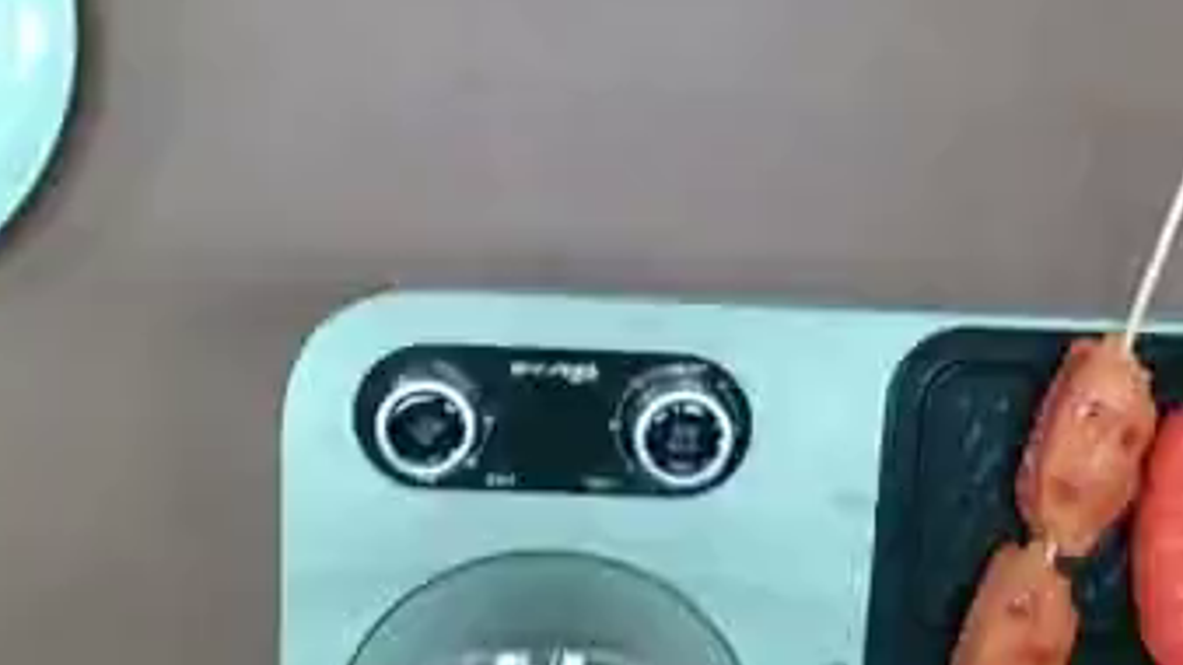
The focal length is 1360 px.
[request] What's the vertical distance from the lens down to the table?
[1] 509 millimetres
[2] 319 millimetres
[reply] [1]
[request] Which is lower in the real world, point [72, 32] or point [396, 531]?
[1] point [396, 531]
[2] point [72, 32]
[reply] [2]
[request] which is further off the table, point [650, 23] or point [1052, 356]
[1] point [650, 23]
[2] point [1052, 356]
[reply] [2]
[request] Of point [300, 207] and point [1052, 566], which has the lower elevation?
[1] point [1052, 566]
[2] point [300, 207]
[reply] [2]
